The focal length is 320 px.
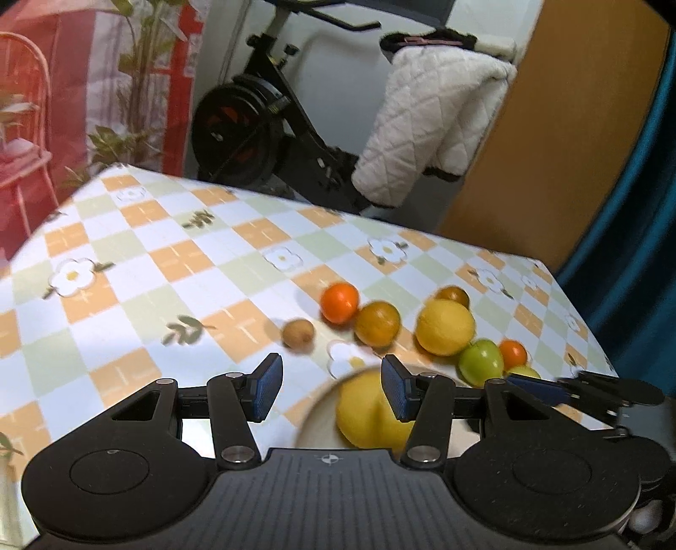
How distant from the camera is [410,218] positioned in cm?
128.0

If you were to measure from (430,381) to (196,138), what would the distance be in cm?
141.5

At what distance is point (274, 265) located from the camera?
0.345 m

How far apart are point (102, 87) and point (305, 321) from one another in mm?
811

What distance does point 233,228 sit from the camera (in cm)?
37.3

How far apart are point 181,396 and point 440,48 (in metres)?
0.950

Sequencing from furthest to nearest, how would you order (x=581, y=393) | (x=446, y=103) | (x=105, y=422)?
1. (x=446, y=103)
2. (x=581, y=393)
3. (x=105, y=422)

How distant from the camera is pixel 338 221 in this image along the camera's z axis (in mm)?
459

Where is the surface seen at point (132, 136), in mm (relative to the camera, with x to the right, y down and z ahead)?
(-577, -437, 710)

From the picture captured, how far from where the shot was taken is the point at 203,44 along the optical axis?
39.08 inches

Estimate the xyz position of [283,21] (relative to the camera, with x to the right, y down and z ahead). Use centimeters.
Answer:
(-16.8, -93.5, 81.5)

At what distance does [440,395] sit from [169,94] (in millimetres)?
1033

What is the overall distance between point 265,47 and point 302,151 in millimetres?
436

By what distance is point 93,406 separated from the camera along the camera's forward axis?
0.171 m

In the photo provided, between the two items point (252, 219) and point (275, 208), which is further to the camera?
point (275, 208)

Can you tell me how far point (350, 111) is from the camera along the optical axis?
1.176m

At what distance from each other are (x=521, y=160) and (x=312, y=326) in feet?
1.915

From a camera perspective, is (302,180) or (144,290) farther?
(302,180)

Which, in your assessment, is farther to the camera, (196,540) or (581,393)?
(581,393)

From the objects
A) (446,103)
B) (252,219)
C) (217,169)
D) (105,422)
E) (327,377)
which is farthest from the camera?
(217,169)

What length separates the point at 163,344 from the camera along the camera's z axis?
23.3 centimetres

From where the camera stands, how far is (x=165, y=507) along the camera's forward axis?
4.0cm

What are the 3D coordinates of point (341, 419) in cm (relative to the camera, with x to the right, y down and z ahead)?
(0.6, 8.6, 19.3)
